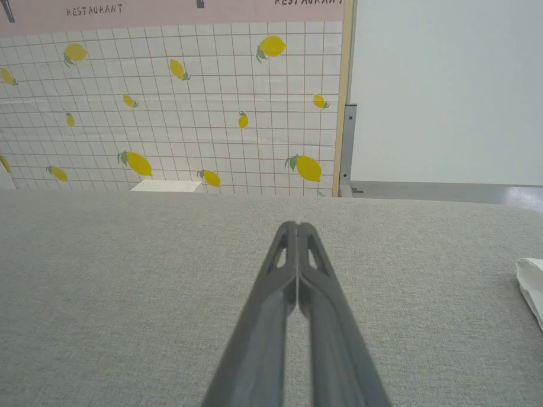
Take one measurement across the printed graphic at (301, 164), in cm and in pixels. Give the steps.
Physical span ≈ 10.8 cm
Edge pixels: (290, 157), (319, 176)
Span in the image = √((319 - 290)² + (176 - 157)²) = 35 px
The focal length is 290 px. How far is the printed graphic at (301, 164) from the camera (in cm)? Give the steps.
Distance from the camera = focal length × physical span / span in the image = 290 × 10.8 / 35 = 89.5 cm
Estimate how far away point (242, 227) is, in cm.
36.0
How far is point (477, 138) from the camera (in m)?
0.958
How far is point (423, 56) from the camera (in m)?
0.859
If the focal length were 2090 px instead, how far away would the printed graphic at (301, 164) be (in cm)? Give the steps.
Distance from the camera = focal length × physical span / span in the image = 2090 × 10.8 / 35 = 644.9 cm
